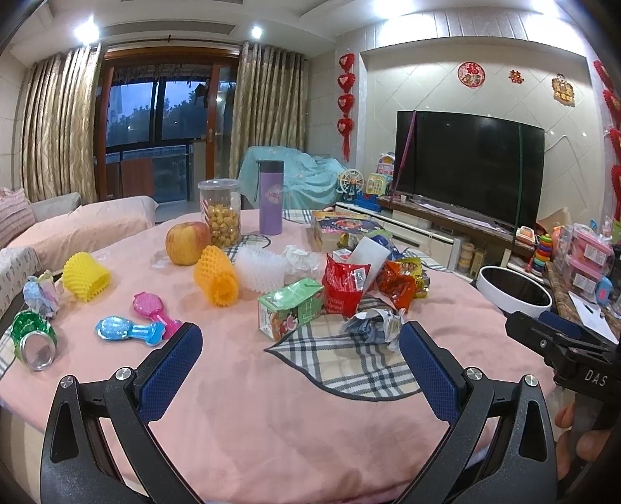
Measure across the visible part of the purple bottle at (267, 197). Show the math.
Physical size ≈ 6.0 cm
Edges: (259, 197), (283, 197)
Apparent size = 283 - 259 = 24 px
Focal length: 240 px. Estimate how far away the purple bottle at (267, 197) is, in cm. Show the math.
Distance = focal length * physical size / apparent size = 240 * 6.0 / 24 = 60.0 cm
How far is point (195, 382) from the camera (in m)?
0.190
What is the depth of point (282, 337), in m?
0.269
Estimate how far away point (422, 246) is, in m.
1.490
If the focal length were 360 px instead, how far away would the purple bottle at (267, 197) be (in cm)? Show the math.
Distance = focal length * physical size / apparent size = 360 * 6.0 / 24 = 90.0 cm
